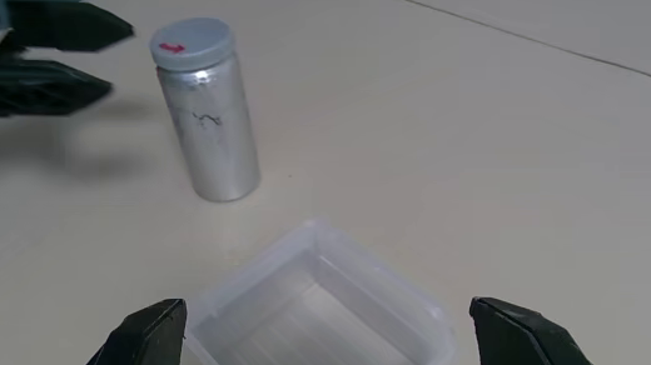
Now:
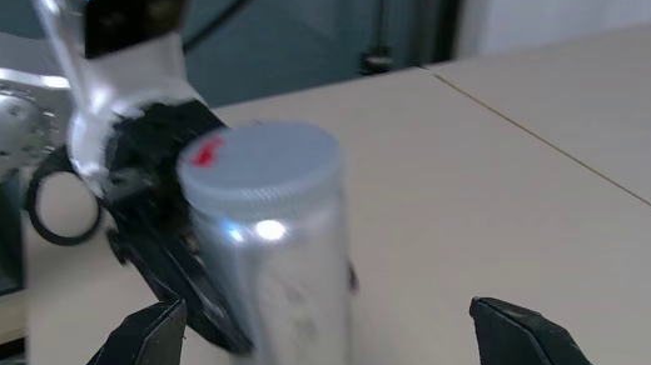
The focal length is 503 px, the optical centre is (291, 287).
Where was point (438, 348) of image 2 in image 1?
[299, 195]
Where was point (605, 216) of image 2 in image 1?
[432, 45]
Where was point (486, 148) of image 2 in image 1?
[313, 8]
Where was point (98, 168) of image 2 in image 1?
out of view
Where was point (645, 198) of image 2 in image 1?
[465, 21]
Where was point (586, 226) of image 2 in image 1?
[417, 57]
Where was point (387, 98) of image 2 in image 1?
out of view
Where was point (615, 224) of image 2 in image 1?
[442, 49]
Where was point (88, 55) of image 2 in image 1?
out of view
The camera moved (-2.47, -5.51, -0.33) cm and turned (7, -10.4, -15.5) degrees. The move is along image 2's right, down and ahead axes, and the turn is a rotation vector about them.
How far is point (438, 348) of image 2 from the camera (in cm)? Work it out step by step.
Same point in image 1: (299, 195)
Lens distortion: small
With the camera's turn undone = (299, 195) rotated by (-7, 10.4, 15.5) degrees = (406, 273)
Shift in y = 273 − 348 = -75 px
Pixels from centre = 273 − 287 = -14 px
Depth = (focal length × move down − pixels from centre × move ahead) ÷ shift = (503 × (-5.51) − (-14) × (-0.33)) ÷ (-75) = (-2771.53 − 4.62) ÷ (-75) = -2776.15 ÷ (-75) = 37.0 cm
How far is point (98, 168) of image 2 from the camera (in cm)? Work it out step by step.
Same point in image 1: out of view, so can't triangulate
Estimated depth ≈ 22.6 cm
